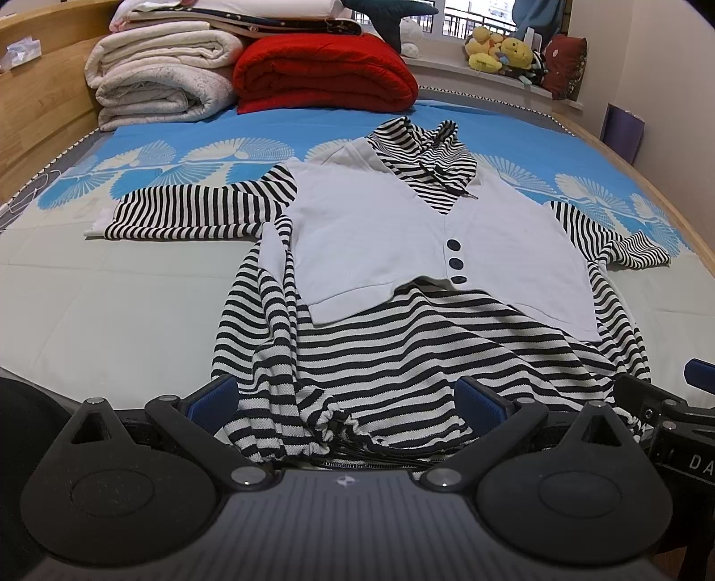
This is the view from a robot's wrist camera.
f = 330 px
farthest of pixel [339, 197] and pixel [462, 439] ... Pixel [339, 197]
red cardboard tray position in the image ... Not in the image
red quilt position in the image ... [321, 71]
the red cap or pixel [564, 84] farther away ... Red cap not visible
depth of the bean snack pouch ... Can't see any bean snack pouch
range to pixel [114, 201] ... 531 mm
